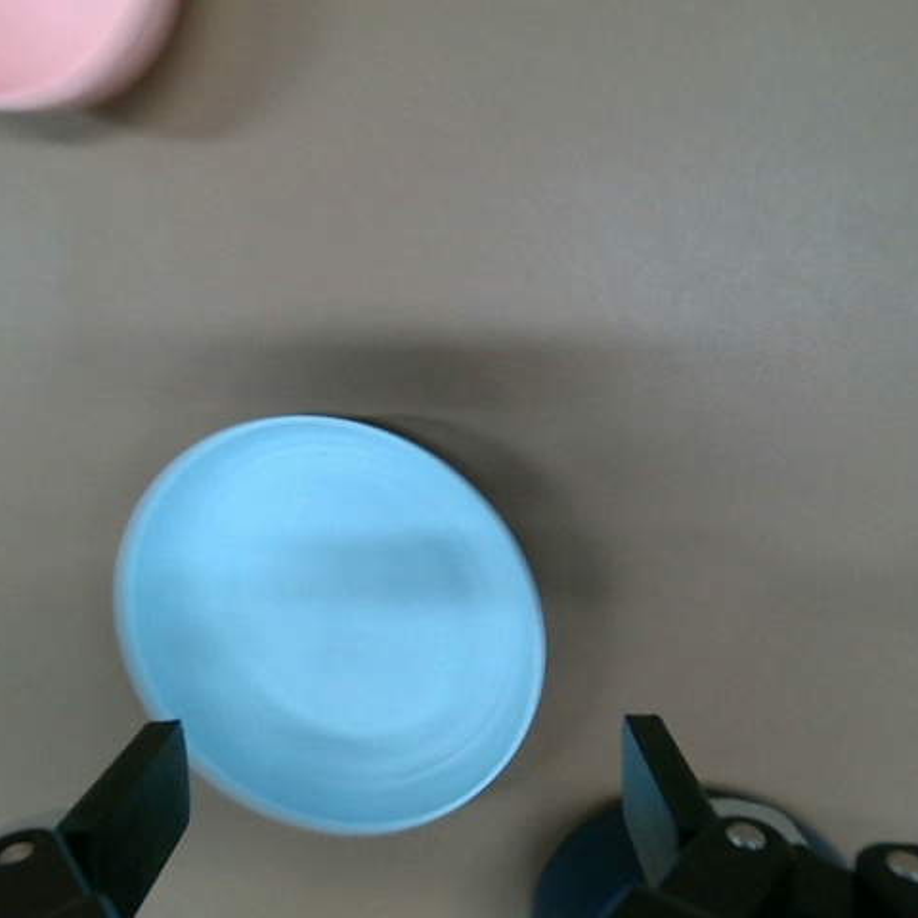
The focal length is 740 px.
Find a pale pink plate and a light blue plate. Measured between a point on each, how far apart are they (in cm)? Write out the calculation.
Pale pink plate: at (10, 56), depth ≈ 31.5 cm
Light blue plate: at (327, 601), depth ≈ 35.0 cm
Offset across the image ≈ 27.4 cm
Depth offset = 35.0 − 31.5 = 3.5 cm
Straight-line distance = √(offset across the image² + depth offset²) = √(27.4² + 3.5²) = 27.6 cm
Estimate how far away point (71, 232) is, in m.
0.340
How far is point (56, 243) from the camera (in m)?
0.343
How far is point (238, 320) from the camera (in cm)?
33.6
